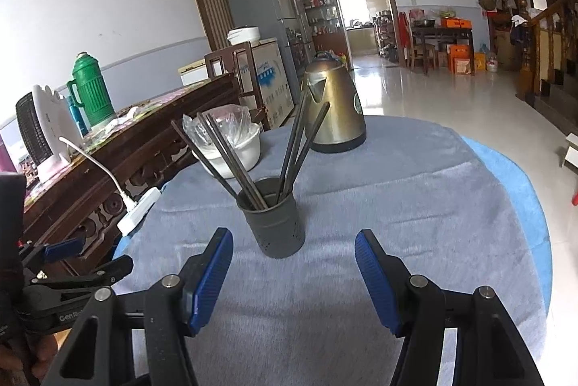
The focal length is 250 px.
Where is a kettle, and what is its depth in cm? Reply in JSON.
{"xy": [341, 132], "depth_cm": 56.7}
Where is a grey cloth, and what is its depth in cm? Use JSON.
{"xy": [294, 330], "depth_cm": 25.3}
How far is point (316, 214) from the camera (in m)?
0.427
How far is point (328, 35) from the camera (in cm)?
407.3
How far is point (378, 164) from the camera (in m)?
0.510
